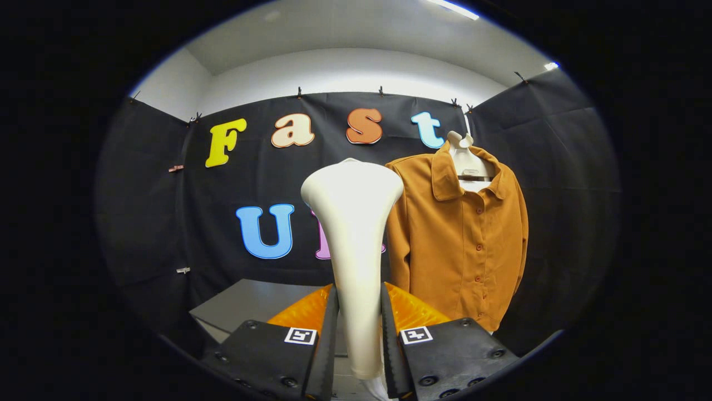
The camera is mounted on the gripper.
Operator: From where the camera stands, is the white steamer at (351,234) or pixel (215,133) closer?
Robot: Pretty sure it's the white steamer at (351,234).
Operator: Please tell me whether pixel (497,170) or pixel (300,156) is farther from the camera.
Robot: I'd go with pixel (300,156).
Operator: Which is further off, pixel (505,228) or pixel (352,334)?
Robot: Pixel (505,228) is further.
